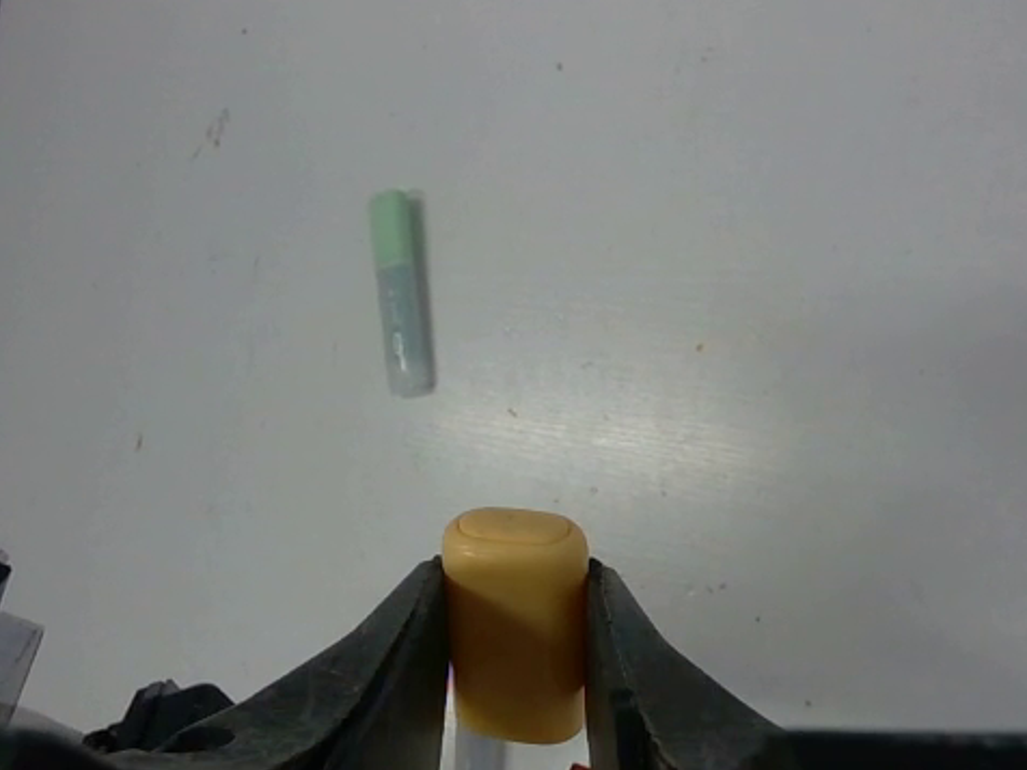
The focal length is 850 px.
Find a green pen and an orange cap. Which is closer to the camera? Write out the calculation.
Green pen: at (402, 292), depth ≈ 48.3 cm
Orange cap: at (516, 622), depth ≈ 13.4 cm
Comparison: 13.4 < 48.3
Closer: orange cap
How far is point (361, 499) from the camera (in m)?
0.500
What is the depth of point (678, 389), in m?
0.432
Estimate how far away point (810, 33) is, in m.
0.418
